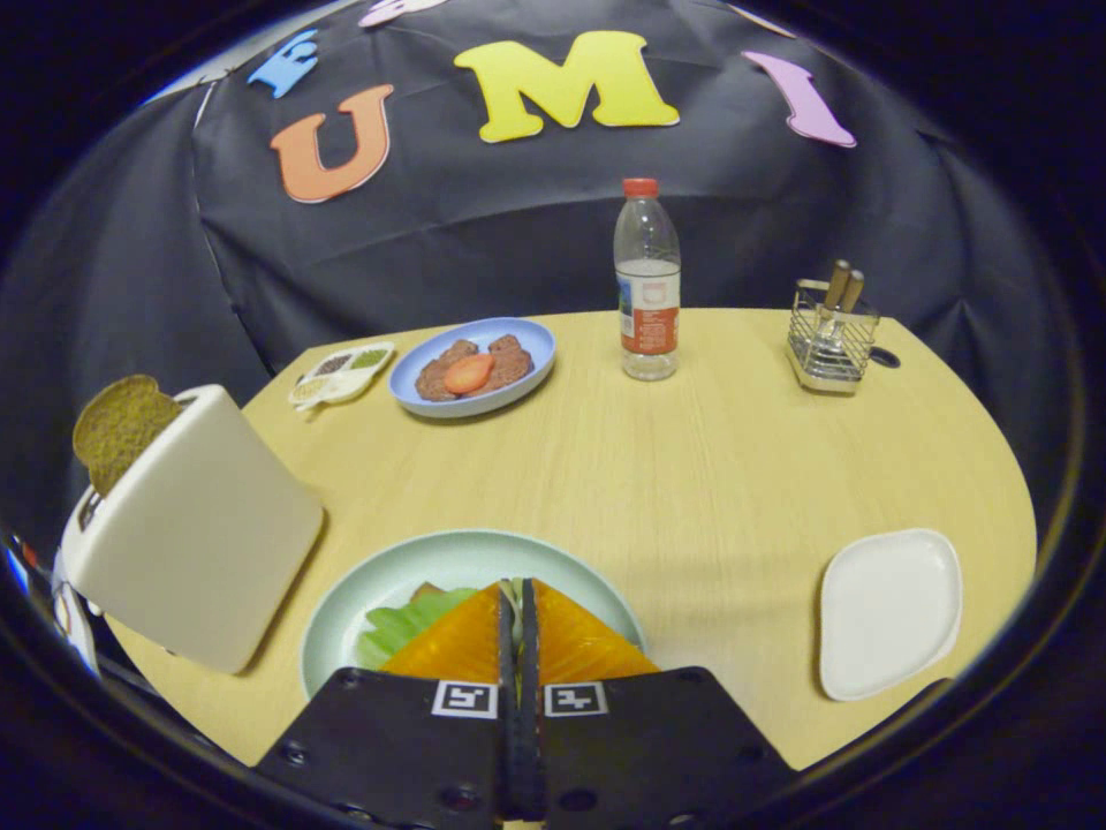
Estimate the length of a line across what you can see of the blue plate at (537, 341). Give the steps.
True size ≈ 21.3 cm
Edges: (394, 395), (555, 341)
Size in the image = √((555 - 394)² + (395 - 341)²) = 170 px
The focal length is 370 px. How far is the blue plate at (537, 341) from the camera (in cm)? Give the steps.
Distance = focal length · true size / size in the image = 370 · 21.3 / 170 = 46.4 cm
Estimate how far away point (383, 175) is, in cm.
52.5
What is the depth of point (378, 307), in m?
0.72
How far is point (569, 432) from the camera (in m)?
0.34
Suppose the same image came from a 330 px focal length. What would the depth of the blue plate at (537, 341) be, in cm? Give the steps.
Distance = focal length · true size / size in the image = 330 · 21.3 / 170 = 41.3 cm
